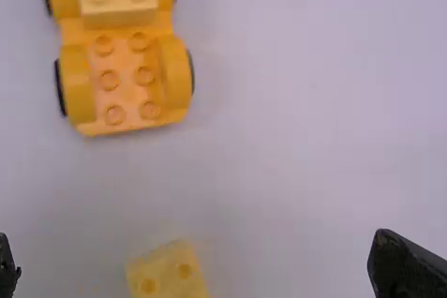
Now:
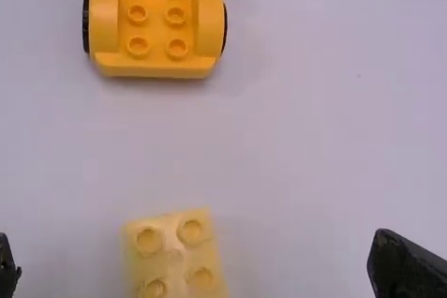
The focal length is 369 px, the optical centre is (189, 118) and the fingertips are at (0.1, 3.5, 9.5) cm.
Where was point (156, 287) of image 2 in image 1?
out of view
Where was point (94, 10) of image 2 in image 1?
[67, 81]
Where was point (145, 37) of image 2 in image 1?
[119, 102]
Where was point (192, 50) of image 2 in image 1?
[164, 106]
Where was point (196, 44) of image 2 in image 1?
[167, 99]
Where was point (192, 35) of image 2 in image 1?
[162, 90]
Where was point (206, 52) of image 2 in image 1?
[178, 104]
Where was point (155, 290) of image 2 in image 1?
out of view
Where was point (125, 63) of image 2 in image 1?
[103, 130]
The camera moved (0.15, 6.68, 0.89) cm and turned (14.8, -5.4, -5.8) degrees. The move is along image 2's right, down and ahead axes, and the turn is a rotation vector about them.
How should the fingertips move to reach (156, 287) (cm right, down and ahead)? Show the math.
Match in image 1: out of view, so can't triangulate
Depth: about 12.4 cm
Right of the camera = (x - centre x) * depth / focal length = (156 - 189) * 12.4 / 369 = -1.1 cm
Down from the camera = (y - centre y) * depth / focal length = (287 - 118) * 12.4 / 369 = 5.7 cm
From the fingertips = (right, down, depth) - fingertips = (-1.1, 5.7, 12.4) - (0.1, 3.5, 9.5) = (-1.2, 2.2, 2.9) cm
Would the fingertips close on that exact spot? no
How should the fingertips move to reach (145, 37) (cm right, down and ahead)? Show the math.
Match in image 1: (119, 102)
Lens distortion: small
With the camera's turn undone = (119, 102) rotated by (-14.8, 5.4, 5.8) degrees = (151, 193)
Disparity in y = 193 - 37 = 156 px
Pixels from centre = 193 - 118 = 75 px
Depth = (focal length * move down - pixels from centre * move ahead) / disparity = (369 * 6.68 - 75 * 0.89) / 156 = (2464.92 - 66.75) / 156 = 2398.17 / 156 = 15.4 cm
Right of the camera = (x - centre x) * depth / focal length = (145 - 189) * 15.4 / 369 = -1.8 cm
Down from the camera = (y - centre y) * depth / focal length = (37 - 118) * 15.4 / 369 = -3.4 cm
From the fingertips = (right, down, depth) - fingertips = (-1.8, -3.4, 15.4) - (0.1, 3.5, 9.5) = (-1.9, -6.9, 5.9) cm
Would the fingertips close on that exact spot? no
